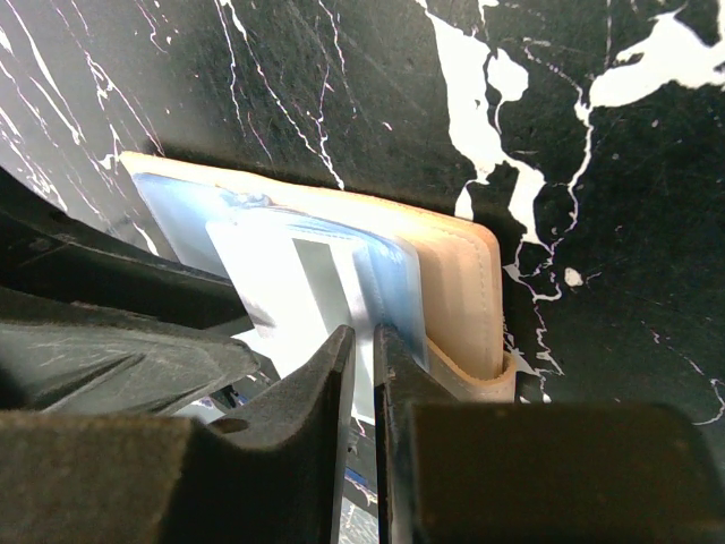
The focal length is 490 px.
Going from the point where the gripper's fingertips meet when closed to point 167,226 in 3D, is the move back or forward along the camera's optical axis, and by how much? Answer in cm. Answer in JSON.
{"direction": "forward", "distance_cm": 5.2}

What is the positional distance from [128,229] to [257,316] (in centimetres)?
13.4

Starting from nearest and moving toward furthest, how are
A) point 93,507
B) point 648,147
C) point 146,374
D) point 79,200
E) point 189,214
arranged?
point 93,507
point 648,147
point 146,374
point 189,214
point 79,200

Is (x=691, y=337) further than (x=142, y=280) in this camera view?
No

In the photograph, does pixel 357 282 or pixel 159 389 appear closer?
pixel 357 282

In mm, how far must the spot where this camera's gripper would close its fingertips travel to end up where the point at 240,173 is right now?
63

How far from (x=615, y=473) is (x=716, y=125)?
61mm

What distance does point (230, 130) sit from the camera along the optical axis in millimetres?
148

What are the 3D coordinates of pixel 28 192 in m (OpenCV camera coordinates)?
(-0.120, -0.029, 0.182)

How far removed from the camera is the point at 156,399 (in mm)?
167

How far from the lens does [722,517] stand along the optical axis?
28mm

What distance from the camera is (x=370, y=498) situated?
302 millimetres

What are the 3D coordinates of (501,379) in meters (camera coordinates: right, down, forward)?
(0.037, 0.029, 0.129)

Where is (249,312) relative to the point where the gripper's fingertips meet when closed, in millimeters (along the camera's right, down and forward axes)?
(-40, -5, 29)

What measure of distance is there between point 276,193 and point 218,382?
68 millimetres

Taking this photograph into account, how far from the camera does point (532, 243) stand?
102 mm

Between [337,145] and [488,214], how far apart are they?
0.042 meters

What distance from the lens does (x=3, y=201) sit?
0.562 ft

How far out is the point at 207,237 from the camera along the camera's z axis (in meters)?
0.187

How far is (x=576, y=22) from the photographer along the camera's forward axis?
71 mm

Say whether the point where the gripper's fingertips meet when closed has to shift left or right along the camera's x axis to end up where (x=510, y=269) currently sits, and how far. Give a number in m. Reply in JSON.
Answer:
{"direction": "right", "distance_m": 0.034}

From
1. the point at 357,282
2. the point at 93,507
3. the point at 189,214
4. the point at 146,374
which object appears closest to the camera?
the point at 93,507

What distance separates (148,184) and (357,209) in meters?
0.103

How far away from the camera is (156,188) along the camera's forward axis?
188 millimetres

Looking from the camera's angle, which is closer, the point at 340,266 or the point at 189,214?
the point at 340,266

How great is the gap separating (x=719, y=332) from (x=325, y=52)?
96 mm

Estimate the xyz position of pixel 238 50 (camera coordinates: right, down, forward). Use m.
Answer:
(-0.030, -0.055, 0.123)
